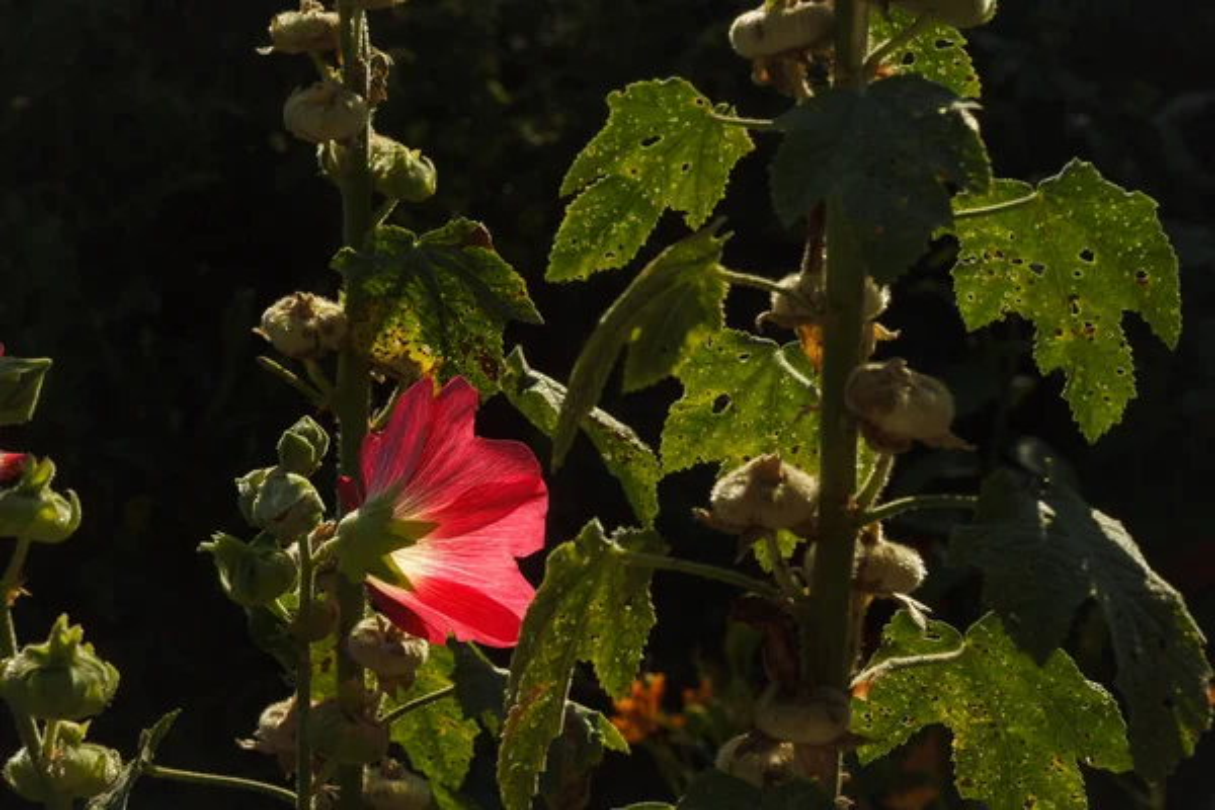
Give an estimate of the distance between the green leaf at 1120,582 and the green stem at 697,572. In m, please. 0.134 m
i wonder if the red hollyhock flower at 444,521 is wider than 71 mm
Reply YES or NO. YES
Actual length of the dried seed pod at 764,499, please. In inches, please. 1.4 in
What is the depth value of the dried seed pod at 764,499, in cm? 94.9 cm
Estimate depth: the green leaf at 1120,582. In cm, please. 92.7 cm
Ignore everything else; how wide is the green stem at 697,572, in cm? 0.4 cm
